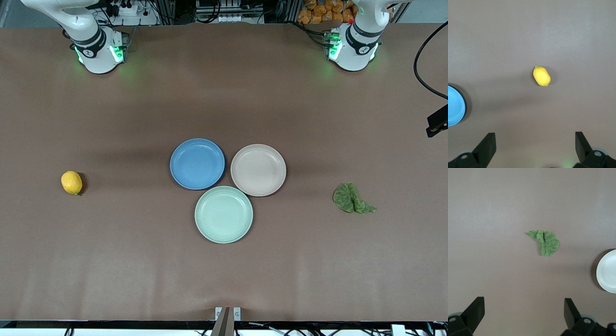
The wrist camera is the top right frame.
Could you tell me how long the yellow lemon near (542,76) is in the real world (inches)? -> approx. 3.7 in
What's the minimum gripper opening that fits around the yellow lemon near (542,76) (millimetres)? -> approx. 58 mm
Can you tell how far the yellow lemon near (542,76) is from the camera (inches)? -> approx. 21.1 in
